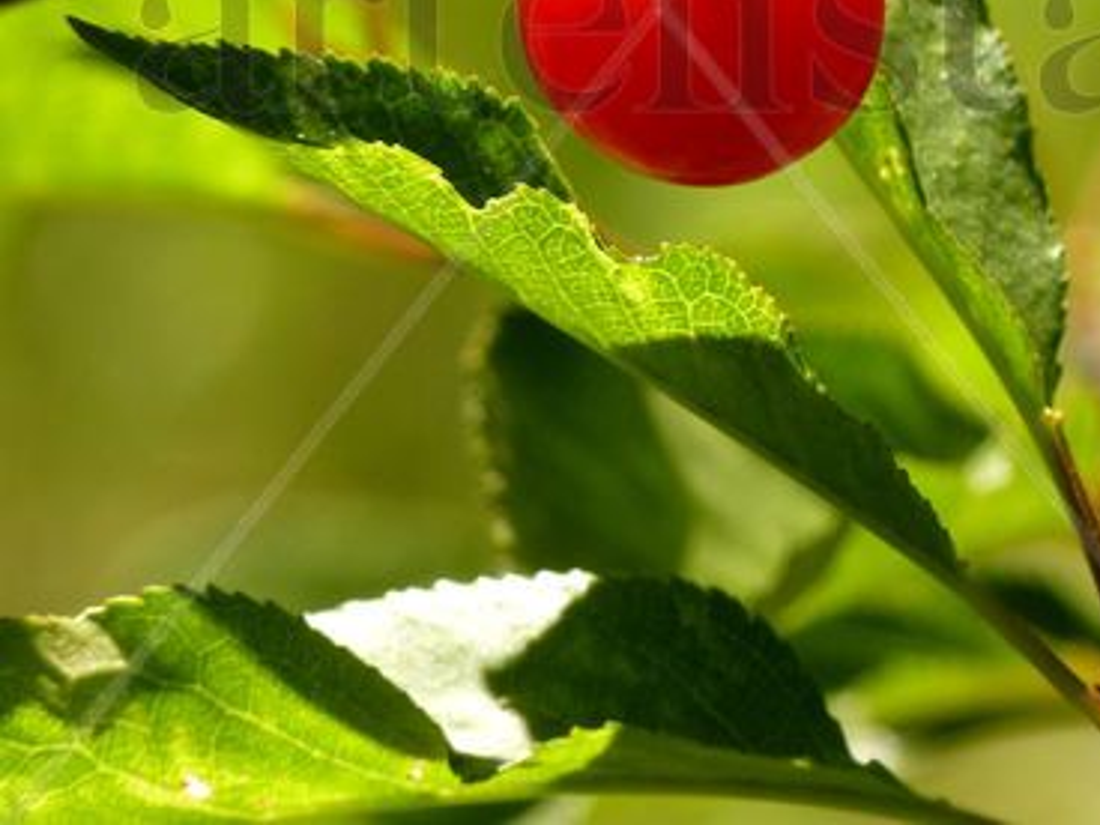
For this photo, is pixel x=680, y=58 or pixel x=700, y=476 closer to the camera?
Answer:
pixel x=680, y=58
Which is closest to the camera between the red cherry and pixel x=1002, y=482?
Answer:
red cherry
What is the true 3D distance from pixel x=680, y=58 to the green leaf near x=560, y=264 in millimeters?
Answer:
17
